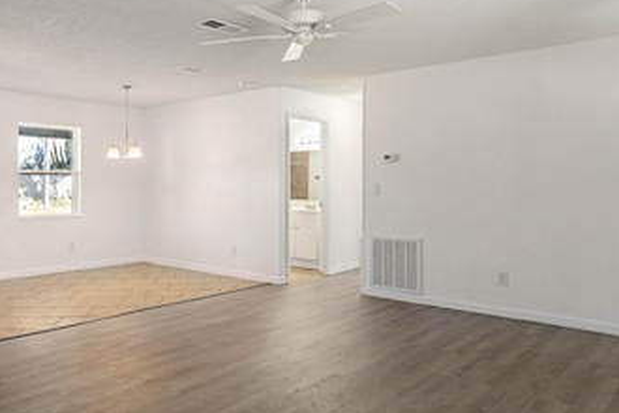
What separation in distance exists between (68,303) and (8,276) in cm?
196

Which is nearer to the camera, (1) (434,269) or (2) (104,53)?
(2) (104,53)

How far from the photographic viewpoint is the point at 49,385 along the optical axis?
3.26 metres

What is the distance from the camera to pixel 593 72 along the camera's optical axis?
5.00 m

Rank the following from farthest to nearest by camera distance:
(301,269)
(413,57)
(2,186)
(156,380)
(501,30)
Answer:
1. (301,269)
2. (2,186)
3. (413,57)
4. (501,30)
5. (156,380)

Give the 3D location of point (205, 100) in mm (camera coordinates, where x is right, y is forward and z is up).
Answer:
(-1554, 7652, 1555)

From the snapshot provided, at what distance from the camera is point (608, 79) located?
494cm

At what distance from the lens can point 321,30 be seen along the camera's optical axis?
3.73 metres

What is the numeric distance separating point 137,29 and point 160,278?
3.89 meters

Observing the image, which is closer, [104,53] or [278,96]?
[104,53]

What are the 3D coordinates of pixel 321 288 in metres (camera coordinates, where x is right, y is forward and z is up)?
(0.11, 6.76, -1.01)

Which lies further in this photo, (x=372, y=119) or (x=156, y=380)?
(x=372, y=119)

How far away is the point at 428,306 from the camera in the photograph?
5.89 m

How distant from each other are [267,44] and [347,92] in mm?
2951

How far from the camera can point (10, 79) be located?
19.5 feet

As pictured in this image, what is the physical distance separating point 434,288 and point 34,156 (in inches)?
222

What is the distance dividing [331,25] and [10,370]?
10.6 ft

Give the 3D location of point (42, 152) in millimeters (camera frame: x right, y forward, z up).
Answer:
(-3908, 7310, 779)

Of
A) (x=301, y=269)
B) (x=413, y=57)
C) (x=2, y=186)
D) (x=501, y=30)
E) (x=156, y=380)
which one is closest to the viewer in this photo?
(x=156, y=380)

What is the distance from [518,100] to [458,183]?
0.97 m

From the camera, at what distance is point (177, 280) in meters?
7.02

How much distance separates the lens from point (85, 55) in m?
4.90

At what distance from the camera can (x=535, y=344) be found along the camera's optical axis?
4610 mm
